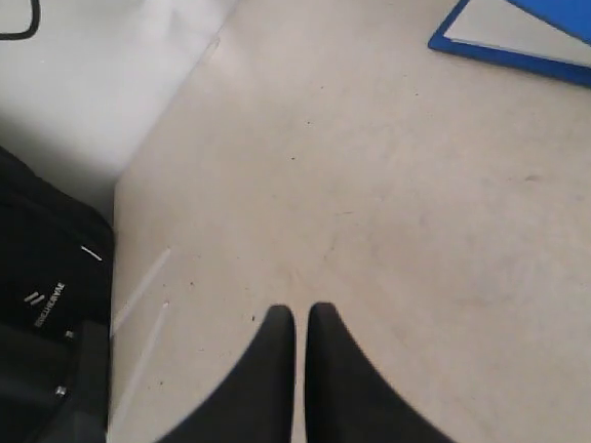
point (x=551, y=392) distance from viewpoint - 6.2 in
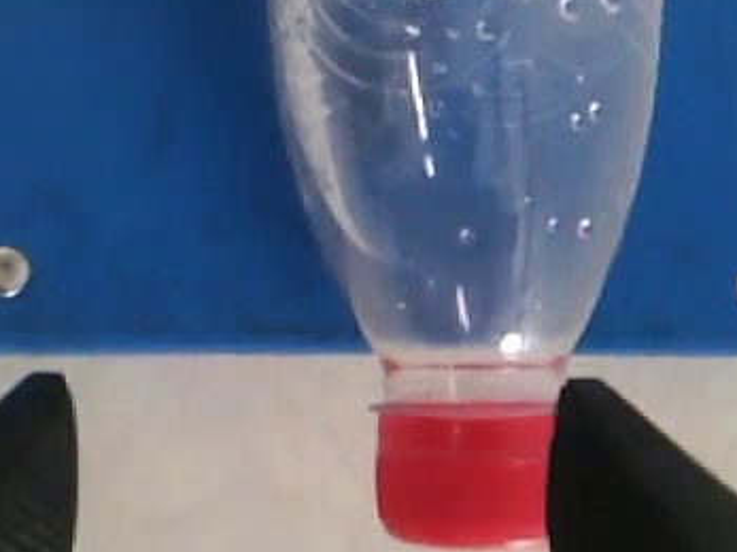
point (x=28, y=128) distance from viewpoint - 6.8 in
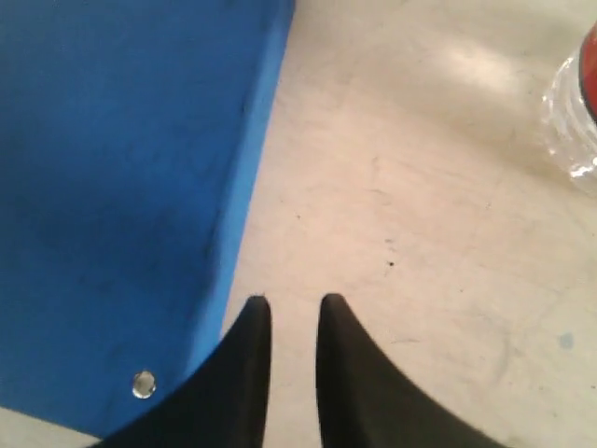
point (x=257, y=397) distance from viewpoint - 3.0 in
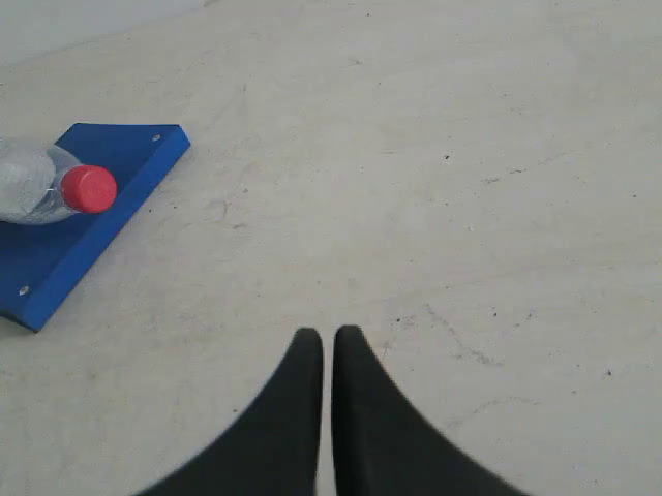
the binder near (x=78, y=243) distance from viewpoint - 14.5 in
